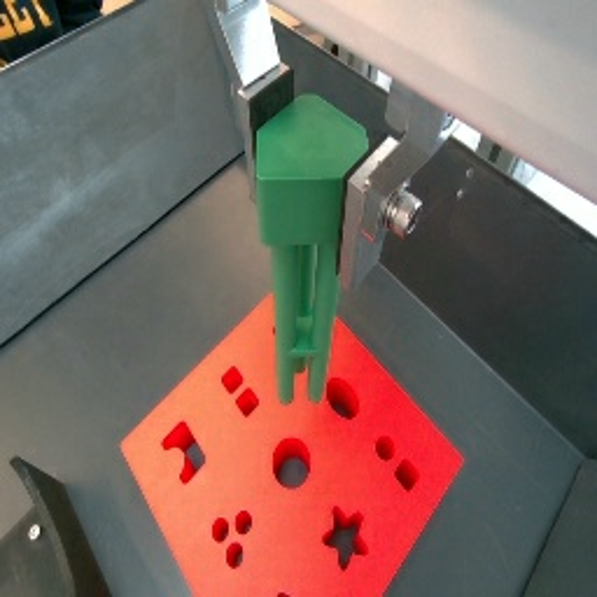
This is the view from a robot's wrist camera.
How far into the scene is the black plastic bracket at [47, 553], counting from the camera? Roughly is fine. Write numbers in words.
thirty-four centimetres
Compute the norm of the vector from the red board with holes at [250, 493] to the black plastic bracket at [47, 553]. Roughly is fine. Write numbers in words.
twenty centimetres
